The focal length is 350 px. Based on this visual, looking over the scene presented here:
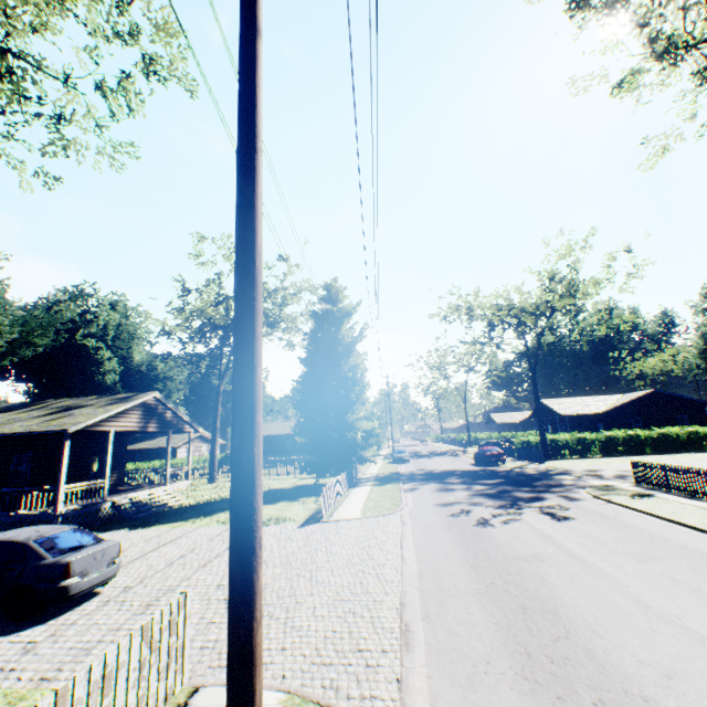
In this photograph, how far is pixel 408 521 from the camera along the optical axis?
13883mm

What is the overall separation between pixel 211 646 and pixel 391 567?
4641mm

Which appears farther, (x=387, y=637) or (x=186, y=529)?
(x=186, y=529)

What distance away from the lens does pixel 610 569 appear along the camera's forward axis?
8.38 metres

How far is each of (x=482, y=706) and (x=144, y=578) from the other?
360 inches

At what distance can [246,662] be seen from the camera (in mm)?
2154

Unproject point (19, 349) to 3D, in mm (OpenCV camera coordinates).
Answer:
(-28817, -333, 30484)

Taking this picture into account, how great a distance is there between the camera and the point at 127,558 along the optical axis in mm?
11500

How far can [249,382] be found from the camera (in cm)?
254

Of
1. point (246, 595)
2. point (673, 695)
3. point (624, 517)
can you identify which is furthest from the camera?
point (624, 517)

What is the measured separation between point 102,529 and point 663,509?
75.2 feet

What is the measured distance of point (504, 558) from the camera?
9.48m

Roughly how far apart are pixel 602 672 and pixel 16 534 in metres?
12.1

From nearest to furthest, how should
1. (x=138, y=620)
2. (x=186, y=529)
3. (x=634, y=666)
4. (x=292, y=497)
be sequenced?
1. (x=634, y=666)
2. (x=138, y=620)
3. (x=186, y=529)
4. (x=292, y=497)

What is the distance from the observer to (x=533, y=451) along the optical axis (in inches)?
1288

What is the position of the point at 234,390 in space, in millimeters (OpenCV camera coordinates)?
(-854, 266, 2543)

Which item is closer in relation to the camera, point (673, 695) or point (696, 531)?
point (673, 695)

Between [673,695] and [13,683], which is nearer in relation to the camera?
[673,695]

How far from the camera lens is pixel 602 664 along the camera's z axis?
16.8 feet

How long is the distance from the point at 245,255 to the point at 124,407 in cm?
1978

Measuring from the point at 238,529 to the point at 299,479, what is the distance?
1195 inches

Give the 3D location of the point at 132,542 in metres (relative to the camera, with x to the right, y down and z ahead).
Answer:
(-8.38, 7.17, 13.38)

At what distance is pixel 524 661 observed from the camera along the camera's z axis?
528 cm
